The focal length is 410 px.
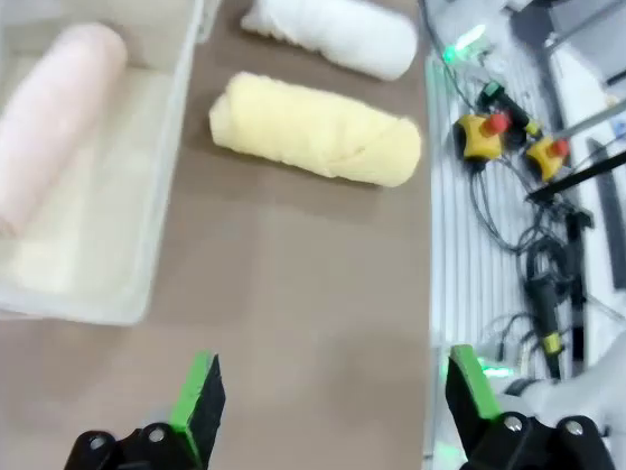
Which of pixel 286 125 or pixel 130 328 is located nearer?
pixel 130 328

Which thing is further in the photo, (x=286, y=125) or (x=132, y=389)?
(x=286, y=125)

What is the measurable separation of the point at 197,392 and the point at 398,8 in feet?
2.122

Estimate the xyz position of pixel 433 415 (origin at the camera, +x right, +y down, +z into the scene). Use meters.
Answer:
(0.194, 0.290, 0.591)

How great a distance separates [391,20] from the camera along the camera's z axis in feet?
1.489

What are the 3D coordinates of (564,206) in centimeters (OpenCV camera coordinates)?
(59.2, -7.0, 83.1)

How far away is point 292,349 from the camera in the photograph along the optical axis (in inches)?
15.52

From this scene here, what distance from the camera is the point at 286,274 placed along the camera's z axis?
0.411m

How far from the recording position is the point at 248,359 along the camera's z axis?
0.375 meters

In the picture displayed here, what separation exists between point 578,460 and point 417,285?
1.304ft

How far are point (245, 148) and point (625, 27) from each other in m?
2.406

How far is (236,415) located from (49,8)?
1.434ft

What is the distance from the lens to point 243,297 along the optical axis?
15.26 inches

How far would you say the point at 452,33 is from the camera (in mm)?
794

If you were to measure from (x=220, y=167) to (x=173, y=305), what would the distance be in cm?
14.7

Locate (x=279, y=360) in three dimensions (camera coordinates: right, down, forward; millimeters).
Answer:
(-34, 123, 386)

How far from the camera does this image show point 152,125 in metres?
0.388

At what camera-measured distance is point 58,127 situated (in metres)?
0.297

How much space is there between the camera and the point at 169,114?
0.258 metres

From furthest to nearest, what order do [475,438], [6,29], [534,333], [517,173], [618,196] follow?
[618,196]
[517,173]
[534,333]
[6,29]
[475,438]

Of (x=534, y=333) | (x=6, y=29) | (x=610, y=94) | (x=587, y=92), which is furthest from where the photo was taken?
(x=610, y=94)

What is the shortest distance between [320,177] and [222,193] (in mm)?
114

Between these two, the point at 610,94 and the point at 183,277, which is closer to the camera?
the point at 183,277
